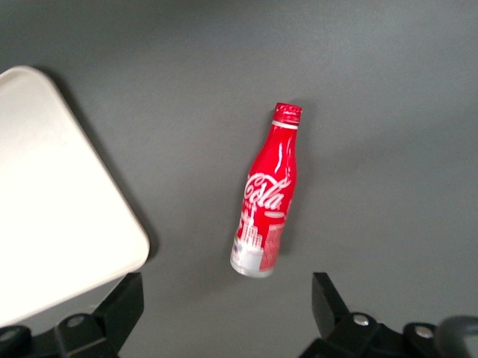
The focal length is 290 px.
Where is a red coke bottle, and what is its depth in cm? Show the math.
Position in the image: (272, 173)
Opposite edges: (247, 275), (290, 105)
Size in pixels = sqrt((290 - 247)^2 + (275 - 105)^2) = 175 px
Actual size: about 18.4 cm
Depth = focal length * actual size / size in pixels = 290 * 18.4 / 175 = 30.5 cm
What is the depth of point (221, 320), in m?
0.378
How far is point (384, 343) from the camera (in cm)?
9.0
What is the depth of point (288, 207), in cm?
30.1
